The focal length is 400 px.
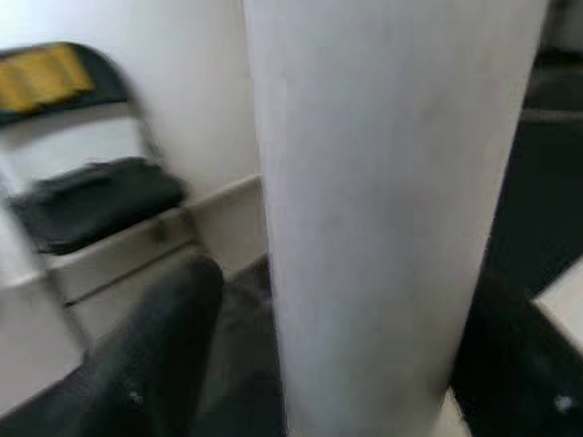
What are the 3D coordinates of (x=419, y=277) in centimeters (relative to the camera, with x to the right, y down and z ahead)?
(1.8, 0.8, 5.7)

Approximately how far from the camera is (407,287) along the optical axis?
0.187 feet

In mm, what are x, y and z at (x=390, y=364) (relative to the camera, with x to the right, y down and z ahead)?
(16, 23, 64)

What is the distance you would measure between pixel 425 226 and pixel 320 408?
0.041m

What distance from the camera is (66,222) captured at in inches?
33.52

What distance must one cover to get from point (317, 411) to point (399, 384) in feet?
0.058

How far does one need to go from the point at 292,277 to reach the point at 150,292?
0.033m

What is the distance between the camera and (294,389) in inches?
2.97

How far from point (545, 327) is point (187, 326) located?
62 mm

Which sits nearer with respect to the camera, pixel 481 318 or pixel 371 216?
pixel 371 216

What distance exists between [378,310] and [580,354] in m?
0.033

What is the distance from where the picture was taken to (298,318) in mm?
65

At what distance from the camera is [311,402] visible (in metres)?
0.074

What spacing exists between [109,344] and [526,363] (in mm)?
68

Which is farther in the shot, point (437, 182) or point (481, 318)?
point (481, 318)

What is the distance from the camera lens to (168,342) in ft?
0.225

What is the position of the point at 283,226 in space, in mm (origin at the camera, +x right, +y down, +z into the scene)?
(-1, 1, 60)

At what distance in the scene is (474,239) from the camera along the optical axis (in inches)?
2.27

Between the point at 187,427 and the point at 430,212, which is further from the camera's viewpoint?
the point at 187,427

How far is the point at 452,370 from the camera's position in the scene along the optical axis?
77 millimetres

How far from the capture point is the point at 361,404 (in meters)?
0.068
